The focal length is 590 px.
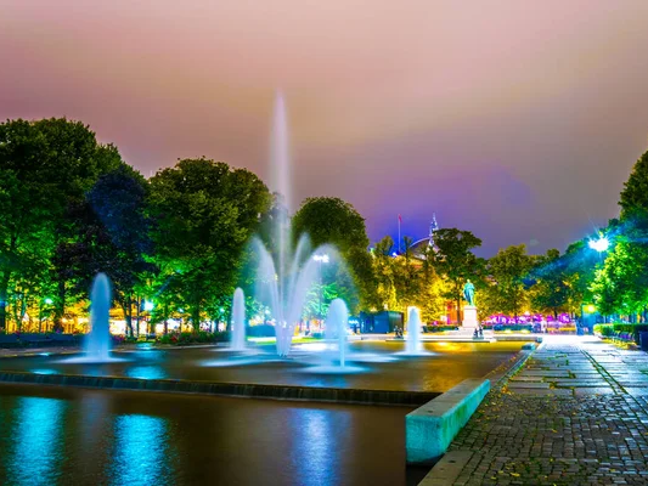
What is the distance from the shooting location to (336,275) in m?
64.9

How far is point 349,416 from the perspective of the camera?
38.8ft

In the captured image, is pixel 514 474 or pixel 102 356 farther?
pixel 102 356

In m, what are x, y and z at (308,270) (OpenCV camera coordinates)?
(-1.61, 2.80, 60.19)

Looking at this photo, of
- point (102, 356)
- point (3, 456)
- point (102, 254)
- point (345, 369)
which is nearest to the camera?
point (3, 456)

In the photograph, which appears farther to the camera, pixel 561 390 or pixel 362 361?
pixel 362 361

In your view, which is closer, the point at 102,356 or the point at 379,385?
the point at 379,385

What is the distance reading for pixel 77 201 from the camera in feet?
145

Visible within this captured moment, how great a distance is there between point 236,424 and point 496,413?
15.5 feet

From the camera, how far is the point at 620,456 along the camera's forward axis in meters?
6.83

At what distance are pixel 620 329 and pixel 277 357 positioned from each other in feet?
93.6

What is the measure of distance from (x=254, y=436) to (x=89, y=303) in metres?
43.9

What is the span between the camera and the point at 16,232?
43.4 metres

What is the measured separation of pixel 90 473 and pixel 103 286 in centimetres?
3654

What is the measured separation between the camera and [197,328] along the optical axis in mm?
48024

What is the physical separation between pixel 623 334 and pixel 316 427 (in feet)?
110

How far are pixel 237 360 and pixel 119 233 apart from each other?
70.8ft

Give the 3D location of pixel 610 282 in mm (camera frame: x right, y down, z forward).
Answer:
(23309, 3213, 47147)

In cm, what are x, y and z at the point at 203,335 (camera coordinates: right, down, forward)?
(-915, 708, 4499)

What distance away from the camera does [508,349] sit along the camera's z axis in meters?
34.2

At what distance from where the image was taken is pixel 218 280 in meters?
47.7

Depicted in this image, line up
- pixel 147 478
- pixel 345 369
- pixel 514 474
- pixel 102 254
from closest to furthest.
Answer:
pixel 514 474 < pixel 147 478 < pixel 345 369 < pixel 102 254

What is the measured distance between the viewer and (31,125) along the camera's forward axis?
46026 mm
